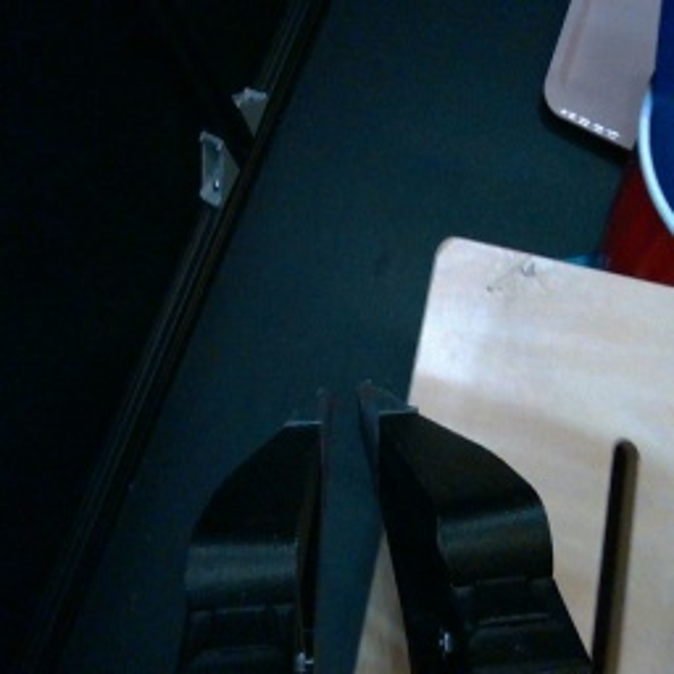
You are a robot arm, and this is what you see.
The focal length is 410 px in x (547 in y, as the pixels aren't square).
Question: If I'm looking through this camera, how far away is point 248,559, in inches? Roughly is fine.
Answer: ~3 in

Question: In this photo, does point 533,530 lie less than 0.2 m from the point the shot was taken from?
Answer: yes

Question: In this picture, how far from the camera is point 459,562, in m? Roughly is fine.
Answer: ~0.07 m

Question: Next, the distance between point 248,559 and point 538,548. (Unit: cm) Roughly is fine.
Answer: ~5 cm

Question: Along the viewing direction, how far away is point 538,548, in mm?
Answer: ~71 mm

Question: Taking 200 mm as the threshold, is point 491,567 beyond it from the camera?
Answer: no

